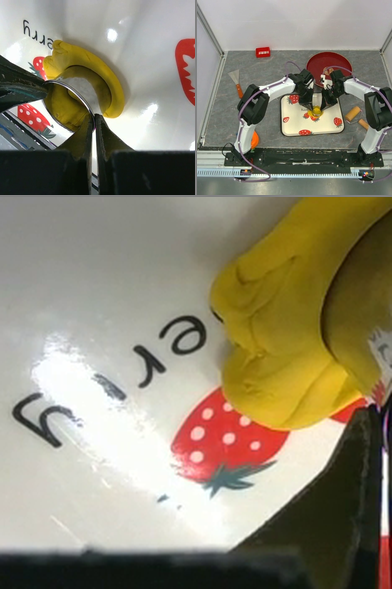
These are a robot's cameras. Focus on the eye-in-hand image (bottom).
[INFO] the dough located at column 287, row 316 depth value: 14.8 cm
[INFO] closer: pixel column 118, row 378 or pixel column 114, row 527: pixel column 118, row 378
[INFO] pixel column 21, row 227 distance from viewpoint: 12.7 cm
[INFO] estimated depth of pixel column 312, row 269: 14.2 cm
